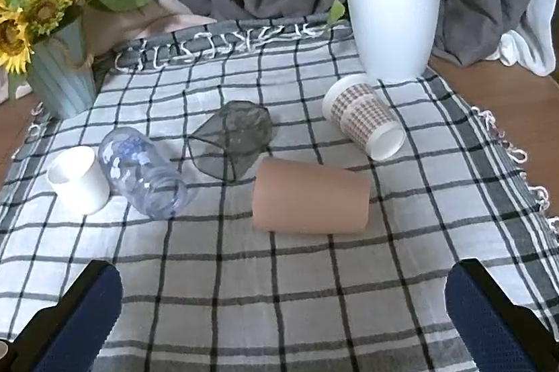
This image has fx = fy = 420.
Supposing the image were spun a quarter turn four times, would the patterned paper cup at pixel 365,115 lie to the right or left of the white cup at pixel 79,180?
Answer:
right
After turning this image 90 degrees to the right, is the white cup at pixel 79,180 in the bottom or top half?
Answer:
top
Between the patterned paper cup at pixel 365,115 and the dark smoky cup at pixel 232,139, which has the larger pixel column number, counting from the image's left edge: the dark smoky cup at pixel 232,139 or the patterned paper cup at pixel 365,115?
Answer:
the patterned paper cup
